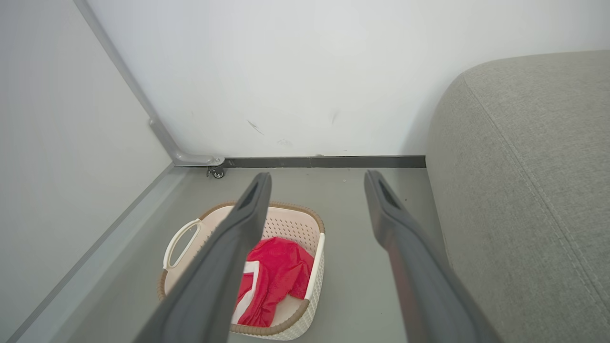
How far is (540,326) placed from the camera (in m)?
0.173

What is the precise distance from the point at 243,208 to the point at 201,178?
2.850 ft

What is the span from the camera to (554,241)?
183 millimetres

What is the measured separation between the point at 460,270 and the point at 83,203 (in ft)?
2.702

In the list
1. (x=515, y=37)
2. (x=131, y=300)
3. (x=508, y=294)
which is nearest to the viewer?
(x=508, y=294)

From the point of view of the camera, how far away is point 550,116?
25.0 centimetres

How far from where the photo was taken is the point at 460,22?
432 mm

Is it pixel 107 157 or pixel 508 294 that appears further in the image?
pixel 107 157

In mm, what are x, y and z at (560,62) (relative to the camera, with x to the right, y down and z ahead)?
(371, -155, 321)

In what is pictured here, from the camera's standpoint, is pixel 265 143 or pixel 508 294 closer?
pixel 508 294

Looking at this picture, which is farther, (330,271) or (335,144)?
(335,144)

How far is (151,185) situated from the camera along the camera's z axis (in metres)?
0.758

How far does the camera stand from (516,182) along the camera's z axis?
235 millimetres

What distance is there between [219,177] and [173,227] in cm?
22.4

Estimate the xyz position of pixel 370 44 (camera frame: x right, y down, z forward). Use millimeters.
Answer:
(139, -265, 498)

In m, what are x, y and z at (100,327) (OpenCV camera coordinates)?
(-0.480, 0.373, 0.520)

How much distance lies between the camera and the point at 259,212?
86 millimetres

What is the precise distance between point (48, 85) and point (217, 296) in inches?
29.52

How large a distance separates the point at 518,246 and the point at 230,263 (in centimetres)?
26.6

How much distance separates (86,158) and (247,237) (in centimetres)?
74.1

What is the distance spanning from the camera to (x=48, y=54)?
49.8 cm

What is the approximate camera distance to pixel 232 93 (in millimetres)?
665

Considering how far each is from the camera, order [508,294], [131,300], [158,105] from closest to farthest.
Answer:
[508,294], [131,300], [158,105]
